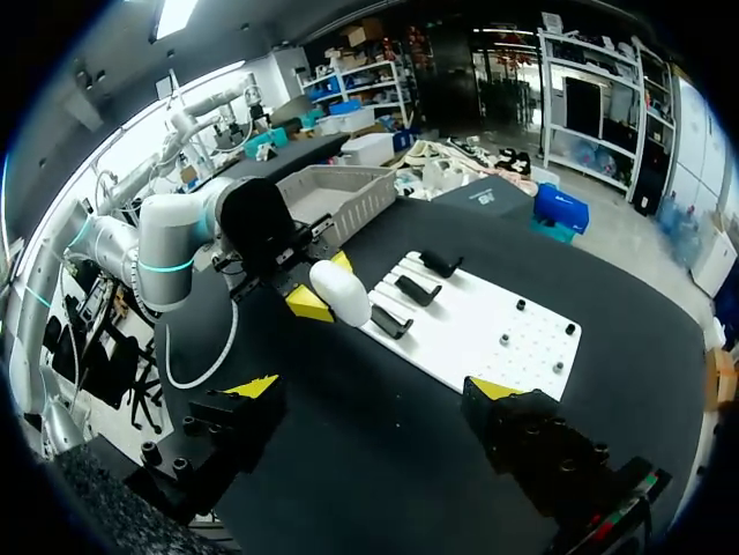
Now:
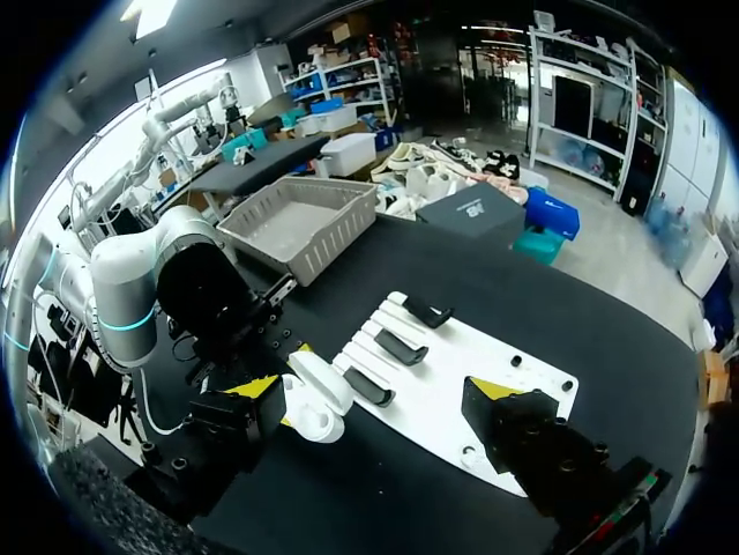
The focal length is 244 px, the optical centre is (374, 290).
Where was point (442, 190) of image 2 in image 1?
[456, 182]
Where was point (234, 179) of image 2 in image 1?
[260, 172]
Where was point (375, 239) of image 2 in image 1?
[395, 215]
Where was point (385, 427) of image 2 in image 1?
[400, 359]
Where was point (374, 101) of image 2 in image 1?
[391, 103]
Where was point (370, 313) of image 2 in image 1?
[390, 268]
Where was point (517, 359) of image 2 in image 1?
[522, 302]
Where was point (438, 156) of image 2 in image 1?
[452, 153]
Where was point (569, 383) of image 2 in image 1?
[572, 326]
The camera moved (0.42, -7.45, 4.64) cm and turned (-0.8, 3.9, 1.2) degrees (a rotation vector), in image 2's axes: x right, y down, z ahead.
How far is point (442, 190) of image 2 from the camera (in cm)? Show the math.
Same point in image 1: (456, 182)
Lens distortion: too large to triangulate
Depth ~ 82.5 cm
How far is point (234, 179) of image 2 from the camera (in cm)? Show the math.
Same point in image 1: (260, 172)
Lens distortion: too large to triangulate
Depth ~ 110.2 cm
